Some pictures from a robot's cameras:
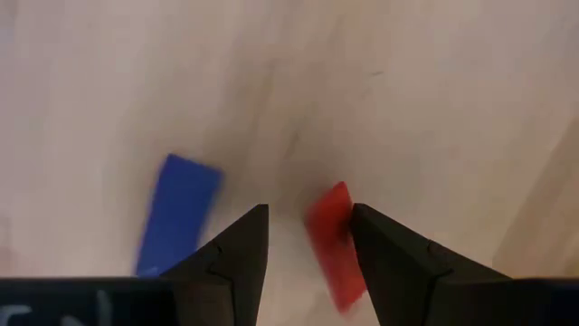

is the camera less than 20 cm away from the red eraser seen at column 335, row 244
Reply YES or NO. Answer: YES
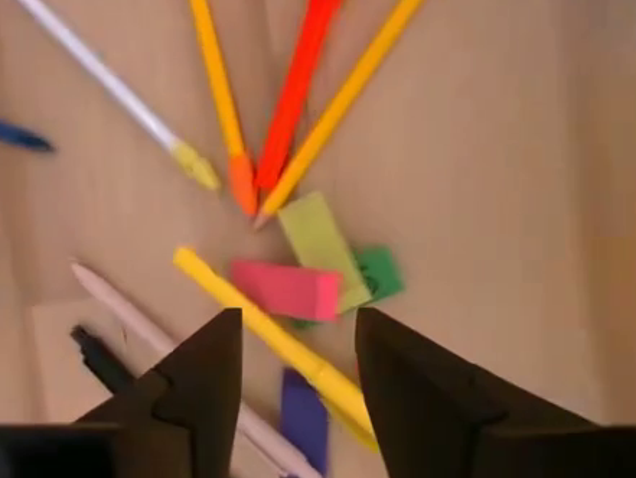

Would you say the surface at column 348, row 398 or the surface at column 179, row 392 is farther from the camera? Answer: The surface at column 348, row 398 lies farther out.
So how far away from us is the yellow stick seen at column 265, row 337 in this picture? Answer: It's 19.0 cm away.
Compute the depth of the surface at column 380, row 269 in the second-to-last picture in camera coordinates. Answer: Looks like 8.3 cm.
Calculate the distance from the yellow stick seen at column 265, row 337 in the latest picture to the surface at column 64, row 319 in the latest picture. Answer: About 9.5 cm.
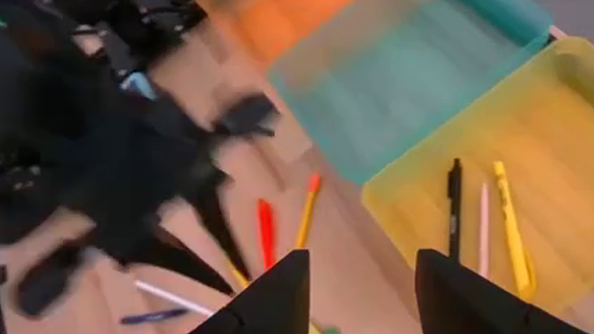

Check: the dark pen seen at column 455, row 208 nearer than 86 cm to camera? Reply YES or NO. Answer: YES
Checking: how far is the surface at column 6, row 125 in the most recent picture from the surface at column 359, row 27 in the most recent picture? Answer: Looks like 45.0 cm.
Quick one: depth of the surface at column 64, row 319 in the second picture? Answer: Estimated at 20.1 cm.
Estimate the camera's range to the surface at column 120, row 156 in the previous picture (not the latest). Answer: It's about 19.5 cm away.
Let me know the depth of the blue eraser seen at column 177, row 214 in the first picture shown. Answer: The depth is 10.6 cm.
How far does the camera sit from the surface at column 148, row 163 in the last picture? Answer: About 23.5 cm from the camera.
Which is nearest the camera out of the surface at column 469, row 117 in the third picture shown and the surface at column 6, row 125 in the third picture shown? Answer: The surface at column 6, row 125 in the third picture shown sits closer.
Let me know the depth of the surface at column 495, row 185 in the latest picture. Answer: Somewhere near 44.1 cm.
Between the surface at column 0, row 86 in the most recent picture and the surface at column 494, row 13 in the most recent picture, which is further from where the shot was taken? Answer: It would be the surface at column 494, row 13 in the most recent picture.
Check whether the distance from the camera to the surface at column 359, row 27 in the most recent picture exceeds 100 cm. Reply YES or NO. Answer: NO
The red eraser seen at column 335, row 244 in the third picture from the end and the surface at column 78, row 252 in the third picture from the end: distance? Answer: The distance is about 9.7 cm.
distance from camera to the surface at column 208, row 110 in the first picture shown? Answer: The camera is 9.9 cm from the surface at column 208, row 110 in the first picture shown.
